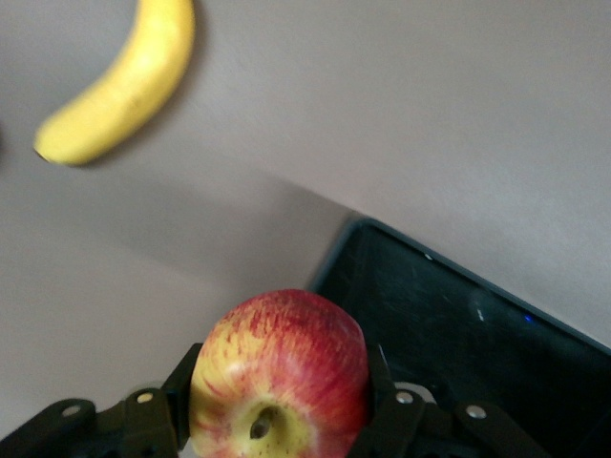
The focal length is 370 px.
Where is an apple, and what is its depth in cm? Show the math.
Position in the image: (281, 377)
Edge pixels: (193, 373), (368, 373)
Apparent size = 368 - 193 = 175 px
Physical size ≈ 6.1 cm
Distance from the camera = focal length · physical size / apparent size = 370 · 6.1 / 175 = 12.9 cm
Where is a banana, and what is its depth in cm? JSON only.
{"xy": [145, 73], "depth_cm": 27.5}
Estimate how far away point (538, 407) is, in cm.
33.9
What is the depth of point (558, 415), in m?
0.339
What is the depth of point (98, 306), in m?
0.352
